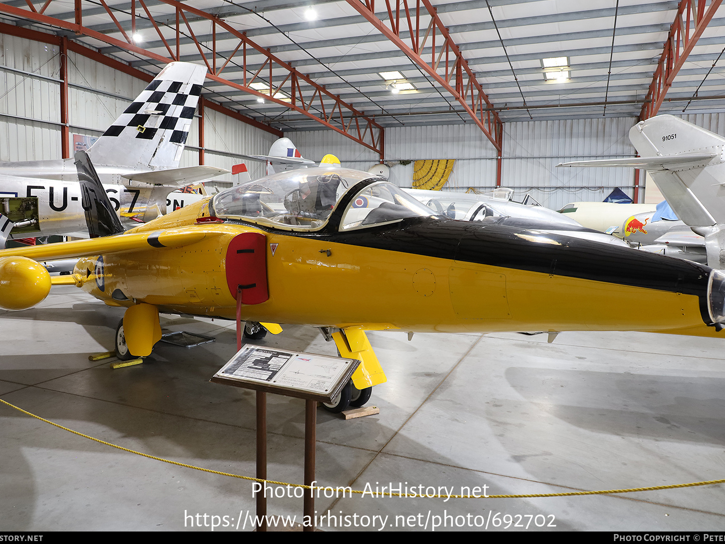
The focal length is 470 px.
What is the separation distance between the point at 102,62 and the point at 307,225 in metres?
19.1

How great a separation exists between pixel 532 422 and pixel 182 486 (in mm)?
2739

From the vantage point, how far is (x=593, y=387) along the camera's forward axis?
15.7 feet

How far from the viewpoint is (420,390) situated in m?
4.70

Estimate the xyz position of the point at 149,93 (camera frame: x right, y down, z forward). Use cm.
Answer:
(-464, -390, 1024)

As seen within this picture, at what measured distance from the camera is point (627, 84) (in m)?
18.6

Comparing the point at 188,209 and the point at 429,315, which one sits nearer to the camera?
the point at 429,315

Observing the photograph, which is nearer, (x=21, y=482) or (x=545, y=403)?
(x=21, y=482)

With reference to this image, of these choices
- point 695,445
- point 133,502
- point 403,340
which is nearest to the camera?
point 133,502

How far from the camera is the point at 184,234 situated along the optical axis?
3990 millimetres

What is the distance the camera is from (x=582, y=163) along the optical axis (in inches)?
271

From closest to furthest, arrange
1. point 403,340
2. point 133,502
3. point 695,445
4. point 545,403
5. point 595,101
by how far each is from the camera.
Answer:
point 133,502 → point 695,445 → point 545,403 → point 403,340 → point 595,101

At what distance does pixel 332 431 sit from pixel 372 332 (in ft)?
12.0

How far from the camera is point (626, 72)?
56.5 ft

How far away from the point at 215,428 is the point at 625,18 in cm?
1492

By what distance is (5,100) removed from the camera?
15.5 m

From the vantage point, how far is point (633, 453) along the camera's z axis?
3.38m

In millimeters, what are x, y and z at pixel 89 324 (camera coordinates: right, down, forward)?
(-4384, 849, 7558)

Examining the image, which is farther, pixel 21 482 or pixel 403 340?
pixel 403 340

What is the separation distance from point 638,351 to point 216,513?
227 inches

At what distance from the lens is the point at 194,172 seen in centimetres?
849

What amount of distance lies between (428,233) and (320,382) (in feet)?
4.55

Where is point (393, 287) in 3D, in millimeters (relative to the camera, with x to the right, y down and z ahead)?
(216, 112, 3265)
